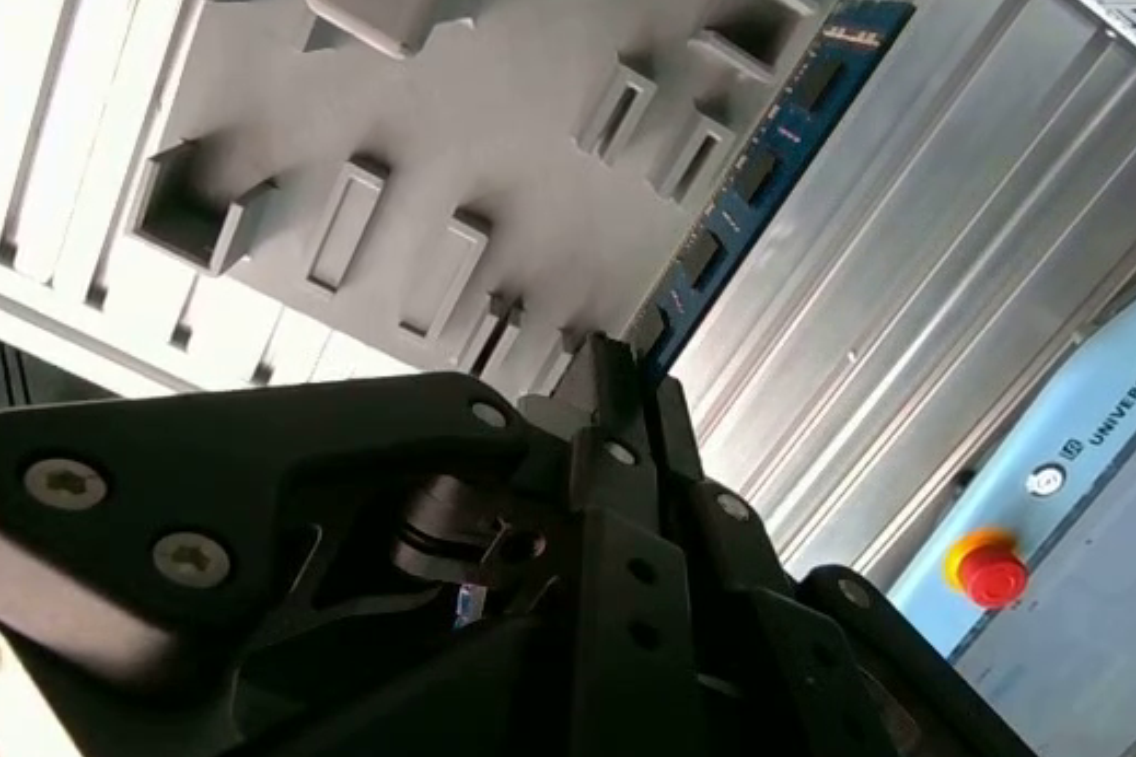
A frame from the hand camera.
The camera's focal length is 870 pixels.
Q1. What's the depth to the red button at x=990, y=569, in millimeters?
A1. In camera coordinates, the red button at x=990, y=569 has a depth of 397mm.

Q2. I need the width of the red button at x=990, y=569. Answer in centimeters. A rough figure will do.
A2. Width-wise, the red button at x=990, y=569 comes in at 3cm.

